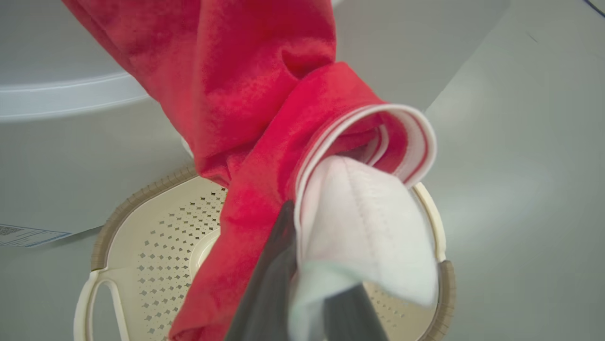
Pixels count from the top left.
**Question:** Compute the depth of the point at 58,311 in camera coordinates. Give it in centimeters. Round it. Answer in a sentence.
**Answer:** The point at 58,311 lies at roughly 27 centimeters from the camera.

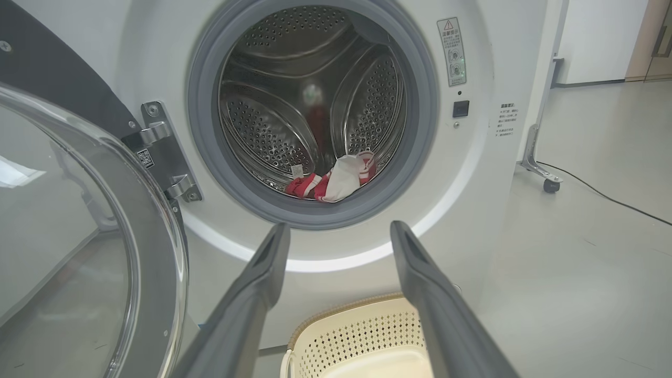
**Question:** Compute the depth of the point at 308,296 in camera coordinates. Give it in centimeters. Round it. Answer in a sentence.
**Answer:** The point at 308,296 lies at roughly 45 centimeters from the camera.

